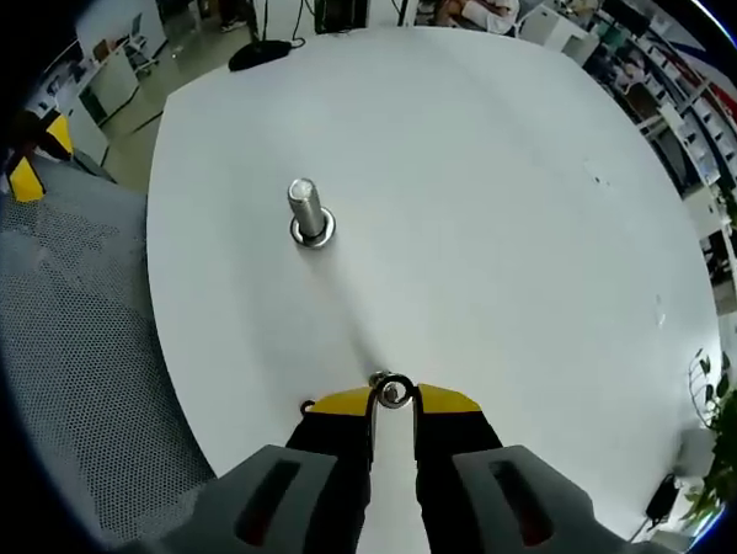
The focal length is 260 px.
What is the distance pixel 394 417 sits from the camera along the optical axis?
18.1 centimetres

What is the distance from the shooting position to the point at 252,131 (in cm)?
25.5

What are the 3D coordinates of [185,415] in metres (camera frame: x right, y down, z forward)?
(-0.170, 0.127, 0.168)

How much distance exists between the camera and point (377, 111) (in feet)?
0.88

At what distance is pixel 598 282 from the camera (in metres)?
0.22

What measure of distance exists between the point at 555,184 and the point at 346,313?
0.986 ft

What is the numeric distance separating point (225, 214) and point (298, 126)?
0.13 metres

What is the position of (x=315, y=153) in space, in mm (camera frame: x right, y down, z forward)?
(-56, -128, 245)

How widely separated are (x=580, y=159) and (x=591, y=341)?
0.934 feet

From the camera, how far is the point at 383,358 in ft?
0.64

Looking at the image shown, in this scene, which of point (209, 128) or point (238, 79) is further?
point (238, 79)

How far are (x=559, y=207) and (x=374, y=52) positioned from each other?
382 millimetres

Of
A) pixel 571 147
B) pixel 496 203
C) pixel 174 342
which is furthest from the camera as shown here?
pixel 571 147

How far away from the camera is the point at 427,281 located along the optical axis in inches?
8.36

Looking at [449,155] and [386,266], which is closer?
[386,266]

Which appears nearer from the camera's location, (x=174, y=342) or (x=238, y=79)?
(x=174, y=342)

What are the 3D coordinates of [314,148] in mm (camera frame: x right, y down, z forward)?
(-59, -136, 247)

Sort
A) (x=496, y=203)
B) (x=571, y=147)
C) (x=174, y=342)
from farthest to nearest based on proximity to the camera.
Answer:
1. (x=571, y=147)
2. (x=496, y=203)
3. (x=174, y=342)

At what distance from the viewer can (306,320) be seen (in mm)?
199

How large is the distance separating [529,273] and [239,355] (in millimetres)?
273

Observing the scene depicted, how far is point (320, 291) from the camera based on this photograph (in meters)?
0.21

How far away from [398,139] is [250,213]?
173 millimetres

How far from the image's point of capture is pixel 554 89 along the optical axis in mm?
342
